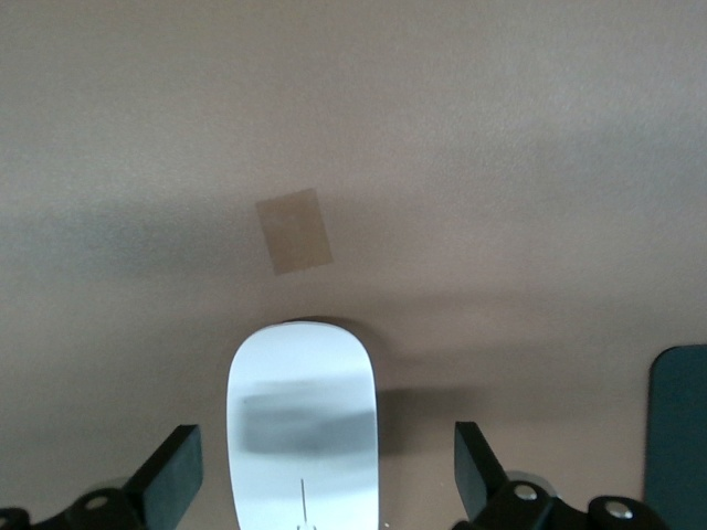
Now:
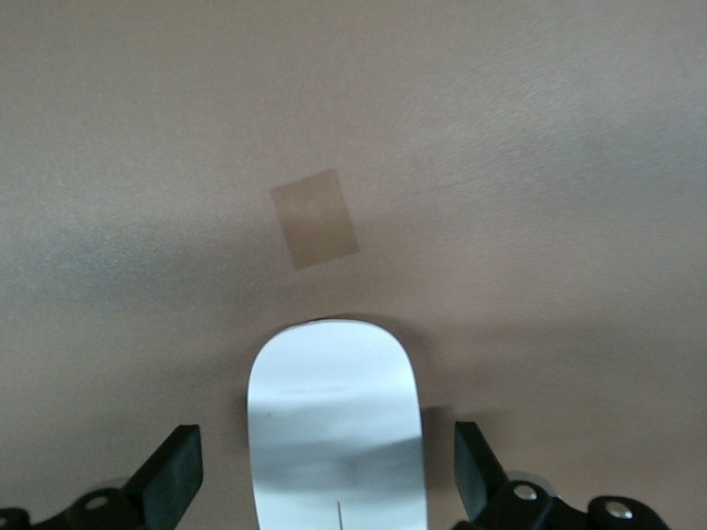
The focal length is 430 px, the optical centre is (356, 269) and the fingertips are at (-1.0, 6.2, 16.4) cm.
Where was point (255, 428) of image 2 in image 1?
[233, 413]
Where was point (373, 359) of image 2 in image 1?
[339, 358]
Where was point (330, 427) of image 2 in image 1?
[298, 415]
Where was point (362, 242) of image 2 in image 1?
[336, 254]
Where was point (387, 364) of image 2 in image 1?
[350, 363]
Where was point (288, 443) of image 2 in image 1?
[260, 425]
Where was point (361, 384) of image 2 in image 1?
[327, 379]
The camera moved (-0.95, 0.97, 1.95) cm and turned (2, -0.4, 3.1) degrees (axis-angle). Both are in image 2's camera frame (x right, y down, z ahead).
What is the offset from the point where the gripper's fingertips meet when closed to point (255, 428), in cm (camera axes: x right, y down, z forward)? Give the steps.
Same point in image 1: (233, 413)
Lens distortion: small
Without the rotation = (233, 413) rotated by (-2, 0.4, -3.1) degrees = (243, 436)
Parallax in x = 243 - 255 = -12 px
Pixels from centre = 243 - 356 = -113 px
Depth = (focal length * move right - pixels from centre * move ahead) / parallax = (430 * (-0.95) - (-113) * 1.95) / (-12) = (-408.5 - (-220.35)) / (-12) = -188.15 / (-12) = 15.7 cm
Right of the camera = (x - centre x) * depth / focal length = (255 - 356) * 15.7 / 430 = -3.7 cm
Down from the camera = (y - centre y) * depth / focal length = (428 - 269) * 15.7 / 430 = 5.8 cm
From the fingertips = (right, down, depth) - fingertips = (-3.7, 5.8, 15.7) - (-1.0, 6.2, 16.4) = (-2.7, -0.4, -0.7) cm
Between the fingers? maybe
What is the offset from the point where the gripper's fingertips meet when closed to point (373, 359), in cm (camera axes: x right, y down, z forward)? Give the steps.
Same point in image 1: (339, 358)
Lens distortion: small
Without the rotation = (339, 358) rotated by (-2, 0.4, -3.1) degrees = (347, 374)
Parallax in x = 347 - 373 = -26 px
Pixels from centre = 347 - 356 = -9 px
Depth = (focal length * move right - pixels from centre * move ahead) / parallax = (430 * (-0.95) - (-9) * 1.95) / (-26) = (-408.5 - (-17.55)) / (-26) = -390.95 / (-26) = 15.0 cm
Right of the camera = (x - centre x) * depth / focal length = (373 - 356) * 15.0 / 430 = 0.6 cm
Down from the camera = (y - centre y) * depth / focal length = (359 - 269) * 15.0 / 430 = 3.1 cm
From the fingertips = (right, down, depth) - fingertips = (0.6, 3.1, 15.0) - (-1.0, 6.2, 16.4) = (1.6, -3.1, -1.4) cm
Between the fingers? no
